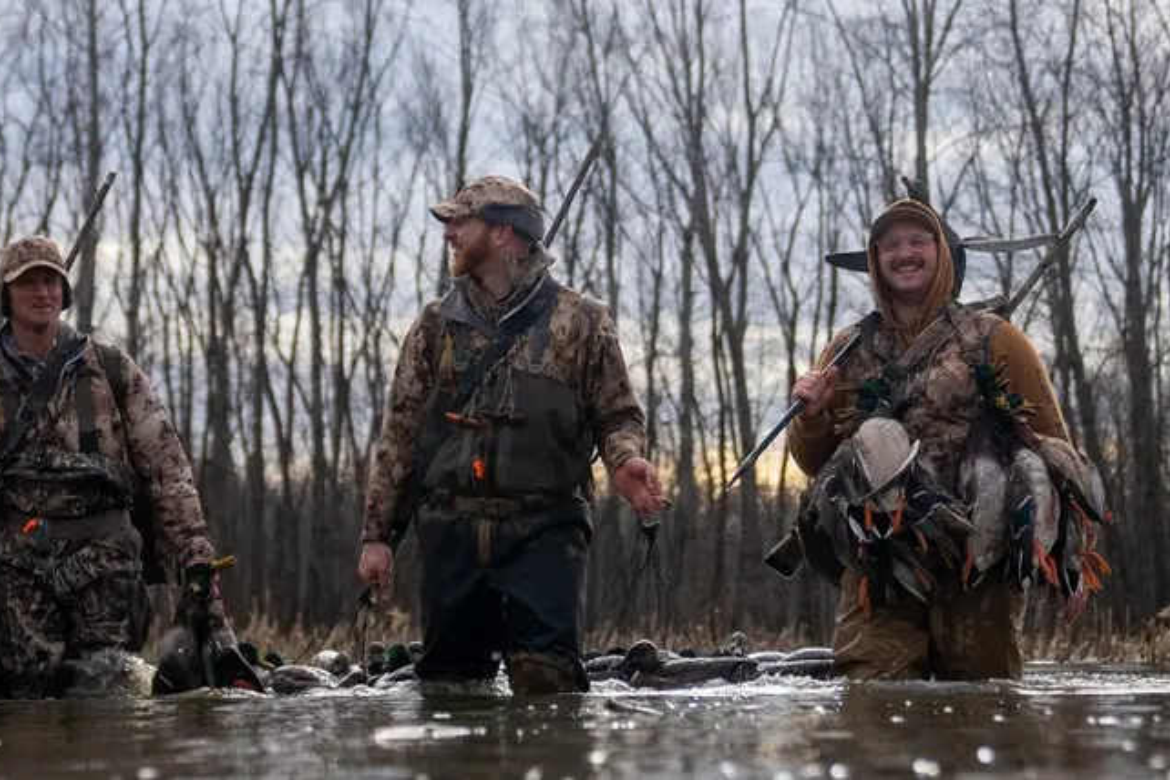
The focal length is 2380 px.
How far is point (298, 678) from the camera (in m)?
8.99
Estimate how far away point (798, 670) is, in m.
9.54
